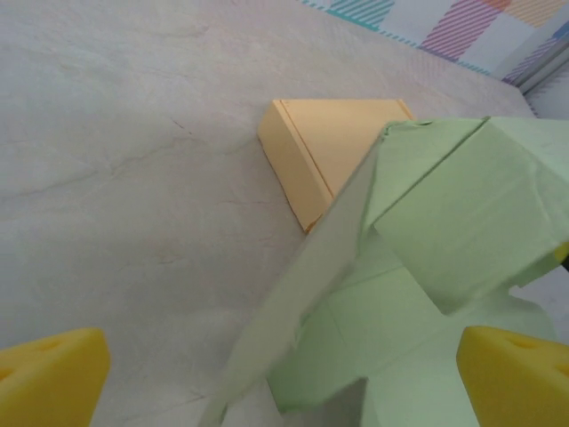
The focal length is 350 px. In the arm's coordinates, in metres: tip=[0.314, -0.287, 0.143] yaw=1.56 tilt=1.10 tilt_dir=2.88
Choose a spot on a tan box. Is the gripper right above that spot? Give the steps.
Tan box: at (315, 140)
Going straight down, the gripper lands at: (181, 397)
Gap right in the image ≈ 0.065 m
Gap up in the image ≈ 0.173 m
Image right, in the arm's axes = (cos(yaw), sin(yaw)) = (cos(1.56), sin(1.56)) = (0.011, 1.000)
Image up, in the arm's axes = (-sin(yaw), cos(yaw)) = (-1.000, 0.011)
Move = gap right × image right + gap up × image up = 0.065 × (0.011, 1.000) + 0.173 × (-1.000, 0.011) = (-0.172, 0.067) m
Goal = tip + move = (0.314, -0.287) + (-0.172, 0.067) = (0.142, -0.220) m
Distance to move = √((-0.172)² + 0.067²) = 0.185 m
Lined up (within 0.02 m)? 0.185 ≥ 0.02, so no
